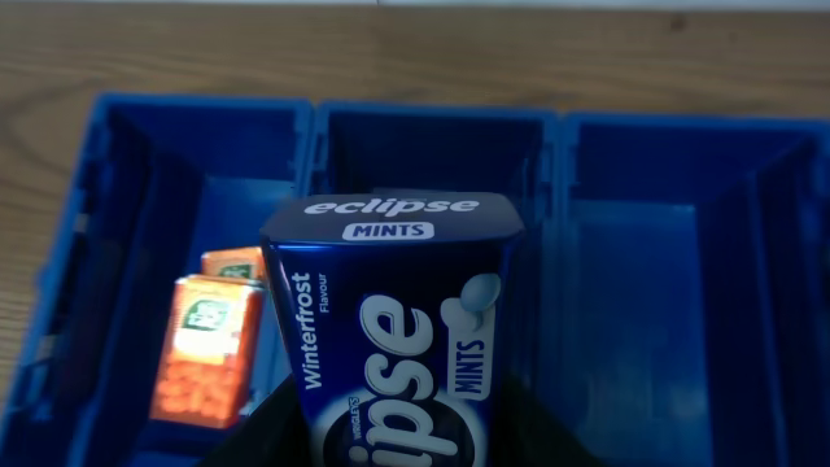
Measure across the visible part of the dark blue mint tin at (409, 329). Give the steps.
Actual size: about 3.2 cm
Edge pixels: (282, 329), (498, 329)
Size in pixels = 498 - 282 = 216 px
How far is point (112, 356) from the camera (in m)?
0.186
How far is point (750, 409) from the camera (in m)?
0.176
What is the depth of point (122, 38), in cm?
29.3
